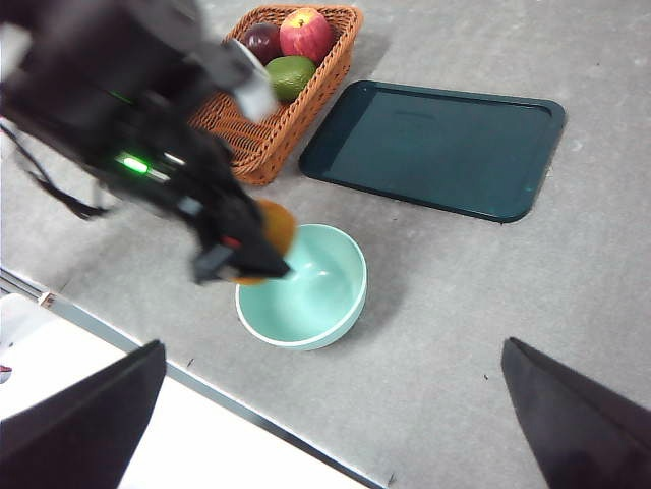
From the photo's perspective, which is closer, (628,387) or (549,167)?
(628,387)

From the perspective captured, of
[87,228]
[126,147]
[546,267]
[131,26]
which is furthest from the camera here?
[87,228]

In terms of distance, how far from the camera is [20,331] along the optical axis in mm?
530

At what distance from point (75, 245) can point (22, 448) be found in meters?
0.586

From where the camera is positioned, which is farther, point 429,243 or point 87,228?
point 87,228

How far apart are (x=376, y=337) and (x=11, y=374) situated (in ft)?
1.322

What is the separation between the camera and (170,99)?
0.874 feet

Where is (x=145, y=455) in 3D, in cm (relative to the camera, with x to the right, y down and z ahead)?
(-16.6, 18.9, 40.9)

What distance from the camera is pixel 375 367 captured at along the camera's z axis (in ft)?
1.300

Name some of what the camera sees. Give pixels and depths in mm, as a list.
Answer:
- dark tray (437, 148): 508 mm

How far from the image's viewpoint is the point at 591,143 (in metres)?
0.462

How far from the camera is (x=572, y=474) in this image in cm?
9.3

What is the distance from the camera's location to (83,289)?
54.1cm

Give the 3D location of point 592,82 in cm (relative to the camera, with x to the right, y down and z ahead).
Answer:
(28.4, -17.7, 50.6)

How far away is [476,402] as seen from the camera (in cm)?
35.9

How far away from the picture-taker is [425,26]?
64.1cm

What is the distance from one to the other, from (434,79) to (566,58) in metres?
0.149

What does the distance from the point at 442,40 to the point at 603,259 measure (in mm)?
371
